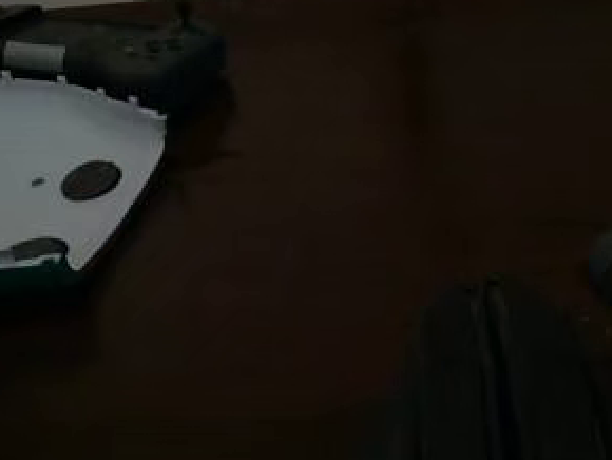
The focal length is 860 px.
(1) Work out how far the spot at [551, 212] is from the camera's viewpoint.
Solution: 370 mm.
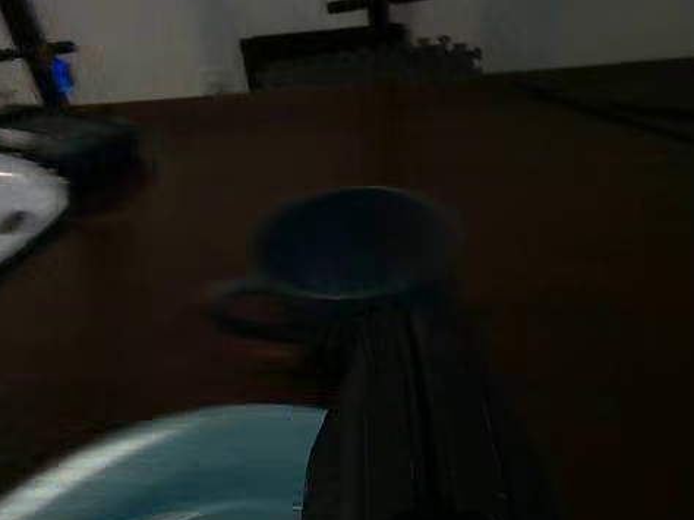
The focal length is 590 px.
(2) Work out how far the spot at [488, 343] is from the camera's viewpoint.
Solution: 295 mm.
